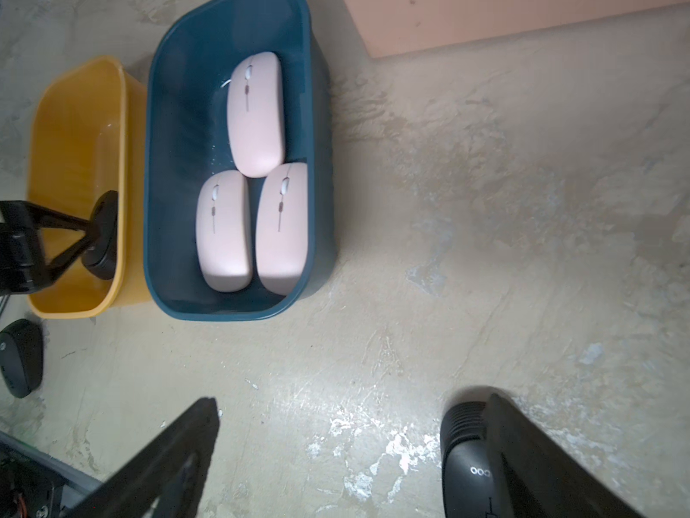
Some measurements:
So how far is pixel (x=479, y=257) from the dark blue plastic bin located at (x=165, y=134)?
My estimate is 29.4 centimeters.
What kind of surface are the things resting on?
A worn, mottled grey-beige surface
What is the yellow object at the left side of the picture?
It is a yellow open-topped plastic bin.
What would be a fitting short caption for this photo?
Sorting computer mice by gripper
